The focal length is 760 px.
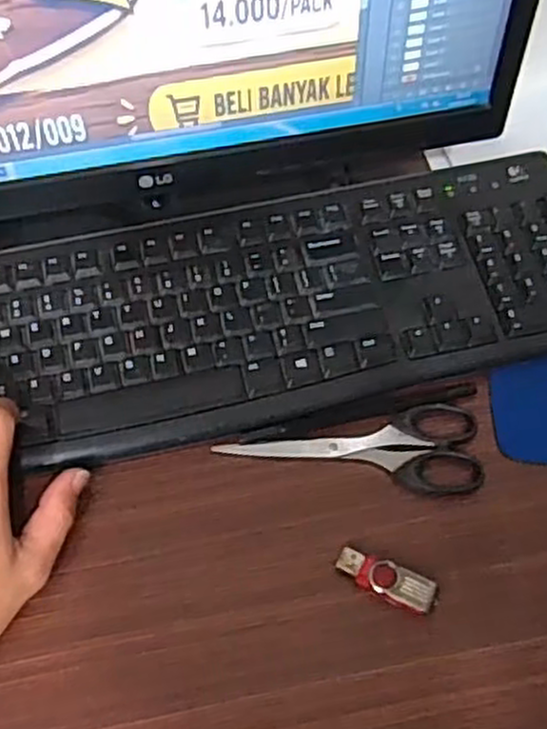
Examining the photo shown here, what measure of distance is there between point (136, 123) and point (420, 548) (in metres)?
0.283

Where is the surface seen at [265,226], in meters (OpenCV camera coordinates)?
(-0.005, -0.091, 0.503)

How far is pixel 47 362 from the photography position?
453 mm

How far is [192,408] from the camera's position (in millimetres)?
450

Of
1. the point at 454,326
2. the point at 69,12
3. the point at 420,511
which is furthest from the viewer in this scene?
the point at 454,326

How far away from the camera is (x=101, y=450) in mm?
441

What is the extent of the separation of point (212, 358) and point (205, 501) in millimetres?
87

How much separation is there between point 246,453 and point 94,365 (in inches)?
4.19

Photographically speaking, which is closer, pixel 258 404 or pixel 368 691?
pixel 368 691

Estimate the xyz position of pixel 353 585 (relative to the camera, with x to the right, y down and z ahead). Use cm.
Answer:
(4.3, 11.9, 40.4)

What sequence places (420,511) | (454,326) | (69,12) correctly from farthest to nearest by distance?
(454,326)
(420,511)
(69,12)

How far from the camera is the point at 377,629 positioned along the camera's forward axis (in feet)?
1.291

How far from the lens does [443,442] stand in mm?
447

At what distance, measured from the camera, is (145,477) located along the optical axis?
43.6cm

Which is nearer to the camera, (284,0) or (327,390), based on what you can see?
(284,0)

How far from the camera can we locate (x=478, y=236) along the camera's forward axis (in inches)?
19.79

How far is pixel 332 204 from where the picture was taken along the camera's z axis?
513 mm

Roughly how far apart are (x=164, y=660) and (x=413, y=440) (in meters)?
0.187

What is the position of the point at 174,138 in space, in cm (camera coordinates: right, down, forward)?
(-5.6, -12.8, 43.5)

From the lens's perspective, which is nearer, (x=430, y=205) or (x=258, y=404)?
(x=258, y=404)

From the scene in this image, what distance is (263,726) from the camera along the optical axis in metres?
0.368

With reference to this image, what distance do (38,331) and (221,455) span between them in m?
0.137

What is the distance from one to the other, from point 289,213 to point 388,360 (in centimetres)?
12.3
